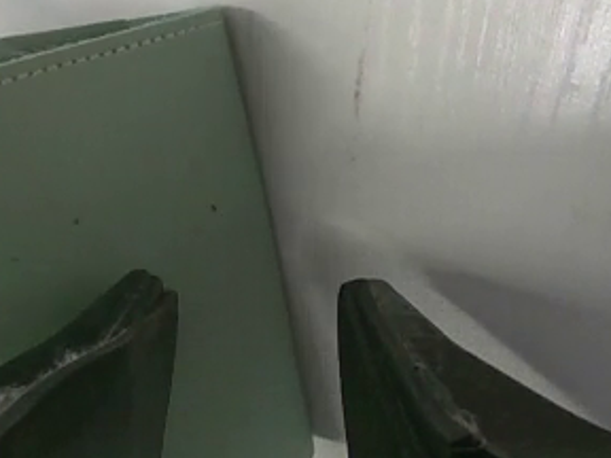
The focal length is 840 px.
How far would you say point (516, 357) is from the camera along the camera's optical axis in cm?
15.2

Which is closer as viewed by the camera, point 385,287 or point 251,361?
point 385,287

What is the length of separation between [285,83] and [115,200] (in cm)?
4.5

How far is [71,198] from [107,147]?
0.038ft

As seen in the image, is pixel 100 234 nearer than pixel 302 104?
Yes

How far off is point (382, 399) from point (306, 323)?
0.303ft

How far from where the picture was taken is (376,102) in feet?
0.514

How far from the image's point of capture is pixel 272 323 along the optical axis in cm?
18.5

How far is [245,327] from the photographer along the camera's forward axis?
17.8 centimetres

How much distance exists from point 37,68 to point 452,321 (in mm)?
89

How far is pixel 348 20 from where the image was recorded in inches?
6.11

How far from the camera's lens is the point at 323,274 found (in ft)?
0.598

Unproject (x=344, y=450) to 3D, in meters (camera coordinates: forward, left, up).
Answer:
(0.197, -0.009, -0.051)

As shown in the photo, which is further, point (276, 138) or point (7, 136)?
point (276, 138)

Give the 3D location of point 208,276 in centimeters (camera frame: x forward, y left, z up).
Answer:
(17.0, 2.0, -1.0)

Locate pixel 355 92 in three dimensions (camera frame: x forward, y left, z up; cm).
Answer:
(15.9, -0.9, 2.6)

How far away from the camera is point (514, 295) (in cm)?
14.8

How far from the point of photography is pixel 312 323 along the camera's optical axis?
0.624ft

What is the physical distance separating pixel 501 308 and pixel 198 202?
2.43 inches

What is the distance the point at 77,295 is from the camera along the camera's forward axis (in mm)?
147
